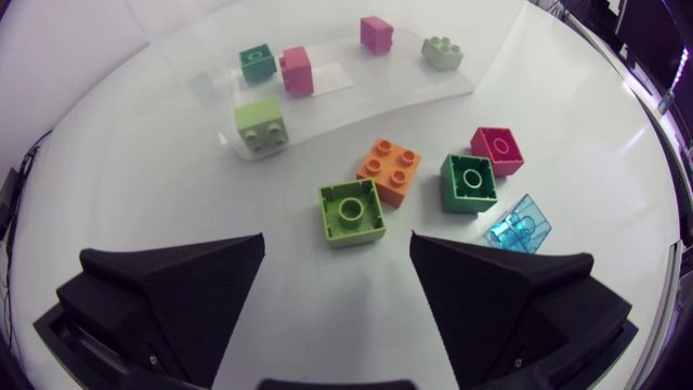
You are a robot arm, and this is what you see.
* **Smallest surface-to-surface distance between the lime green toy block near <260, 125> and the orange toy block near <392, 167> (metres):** 0.05
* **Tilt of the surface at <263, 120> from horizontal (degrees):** 85
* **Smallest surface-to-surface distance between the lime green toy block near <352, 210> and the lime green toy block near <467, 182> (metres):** 0.04
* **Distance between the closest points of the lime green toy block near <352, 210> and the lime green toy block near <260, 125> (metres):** 0.05
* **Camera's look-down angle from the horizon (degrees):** 65
